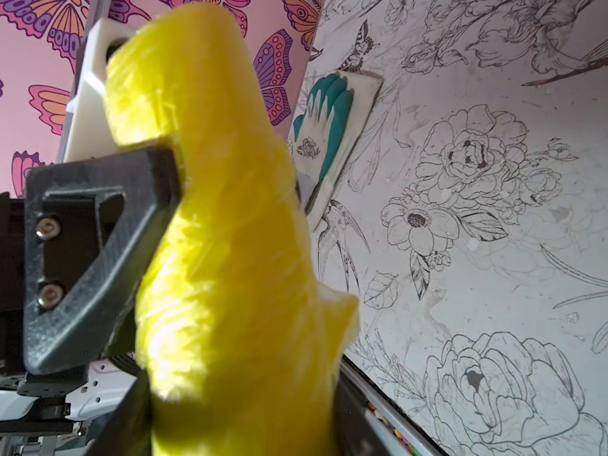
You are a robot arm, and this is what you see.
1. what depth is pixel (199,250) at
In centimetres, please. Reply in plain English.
Looks like 8.0 cm.
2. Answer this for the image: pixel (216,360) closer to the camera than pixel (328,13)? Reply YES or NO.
YES.
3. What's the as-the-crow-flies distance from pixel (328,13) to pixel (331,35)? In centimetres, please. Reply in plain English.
Somewhere around 5.6 cm.
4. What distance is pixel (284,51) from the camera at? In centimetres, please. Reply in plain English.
The depth is 70.2 cm.
